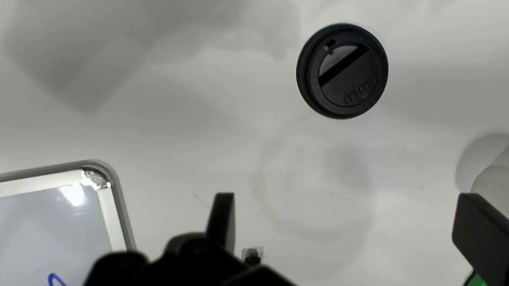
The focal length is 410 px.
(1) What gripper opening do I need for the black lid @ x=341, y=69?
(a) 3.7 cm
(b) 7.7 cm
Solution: (b)
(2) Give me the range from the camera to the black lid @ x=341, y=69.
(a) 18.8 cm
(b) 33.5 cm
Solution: (b)
